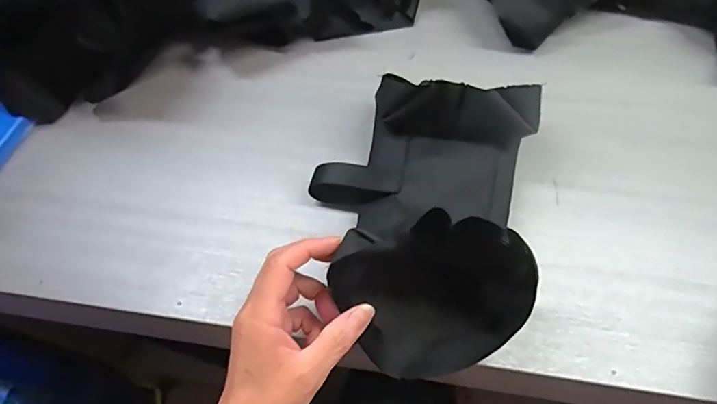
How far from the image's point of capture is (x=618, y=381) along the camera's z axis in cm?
37.1

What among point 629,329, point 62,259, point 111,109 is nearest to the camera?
point 629,329

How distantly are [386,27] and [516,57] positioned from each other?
15.2 cm

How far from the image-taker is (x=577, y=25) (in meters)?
0.543

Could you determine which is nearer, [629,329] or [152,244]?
[629,329]

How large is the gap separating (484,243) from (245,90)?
31.9 cm

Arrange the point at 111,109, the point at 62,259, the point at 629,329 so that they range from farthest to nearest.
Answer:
the point at 111,109 > the point at 62,259 > the point at 629,329

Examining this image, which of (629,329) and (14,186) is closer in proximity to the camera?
(629,329)

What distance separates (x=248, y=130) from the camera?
0.496 meters

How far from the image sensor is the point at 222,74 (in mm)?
537

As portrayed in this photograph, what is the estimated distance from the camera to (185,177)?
0.475 meters

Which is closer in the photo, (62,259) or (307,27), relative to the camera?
(62,259)

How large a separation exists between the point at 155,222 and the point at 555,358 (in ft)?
1.212

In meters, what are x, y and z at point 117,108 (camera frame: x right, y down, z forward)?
(-0.260, -0.101, 0.520)

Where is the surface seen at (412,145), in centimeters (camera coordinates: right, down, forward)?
(4.9, -5.2, 44.4)

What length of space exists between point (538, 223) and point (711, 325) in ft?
0.511

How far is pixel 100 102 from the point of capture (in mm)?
515

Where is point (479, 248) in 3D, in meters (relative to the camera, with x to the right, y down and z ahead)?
(0.084, 0.032, 0.333)

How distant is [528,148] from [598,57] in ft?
0.511

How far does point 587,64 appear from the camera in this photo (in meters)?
0.523

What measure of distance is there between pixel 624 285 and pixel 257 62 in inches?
16.83

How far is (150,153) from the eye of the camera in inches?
19.25

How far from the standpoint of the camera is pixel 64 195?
1.520 feet
